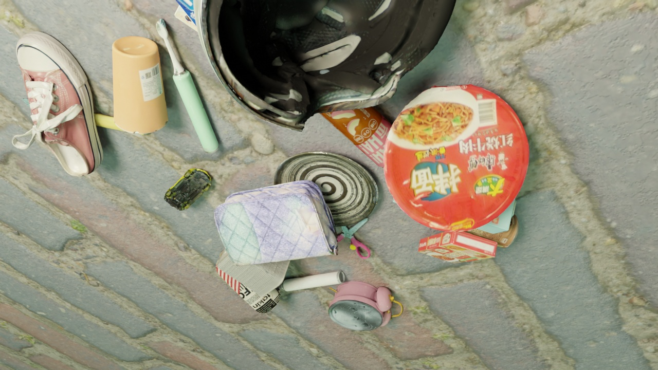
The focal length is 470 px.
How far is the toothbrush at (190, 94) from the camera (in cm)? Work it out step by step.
Edge pixels: (159, 20), (212, 152)
Physical size across the view ≈ 21.3 cm
Apparent size = √((212 − 159)² + (152 − 20)²) = 142 px
Distance from the camera = focal length × physical size / apparent size = 470 × 21.3 / 142 = 70.5 cm
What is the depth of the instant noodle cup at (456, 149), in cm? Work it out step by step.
Edge pixels: (456, 85), (456, 231)
Physical size across the view ≈ 19.7 cm
Apparent size = 231 − 85 = 146 px
Distance from the camera = focal length × physical size / apparent size = 470 × 19.7 / 146 = 63.4 cm
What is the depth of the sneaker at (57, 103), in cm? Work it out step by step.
Edge pixels: (26, 33), (88, 173)
Physical size across the view ≈ 23.7 cm
Apparent size = √((88 − 26)² + (173 − 33)²) = 153 px
Distance from the camera = focal length × physical size / apparent size = 470 × 23.7 / 153 = 72.8 cm
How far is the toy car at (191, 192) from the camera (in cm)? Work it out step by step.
Edge pixels: (171, 206), (207, 171)
Physical size across the view ≈ 9.1 cm
Apparent size = √((207 − 171)² + (206 − 171)²) = 50 px
Distance from the camera = focal length × physical size / apparent size = 470 × 9.1 / 50 = 85.5 cm
